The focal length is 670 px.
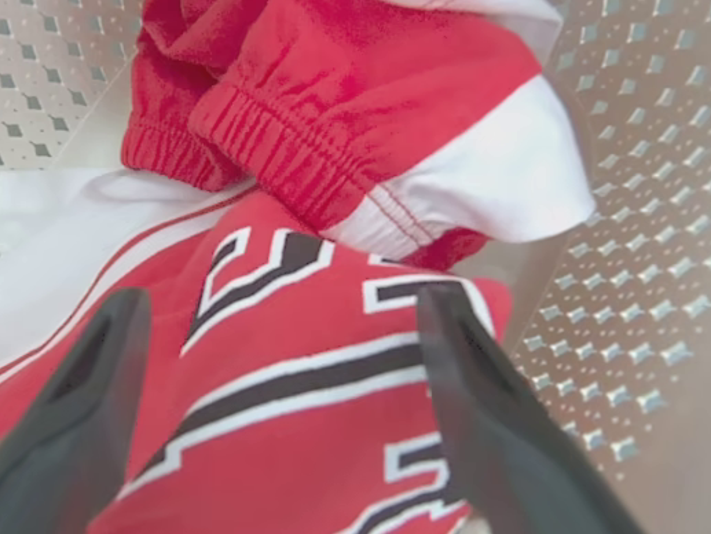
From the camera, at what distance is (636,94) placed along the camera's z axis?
20.3 cm

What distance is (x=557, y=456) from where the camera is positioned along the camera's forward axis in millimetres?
74

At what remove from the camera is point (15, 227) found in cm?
26.3

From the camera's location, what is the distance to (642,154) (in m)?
0.20

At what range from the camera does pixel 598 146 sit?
219mm
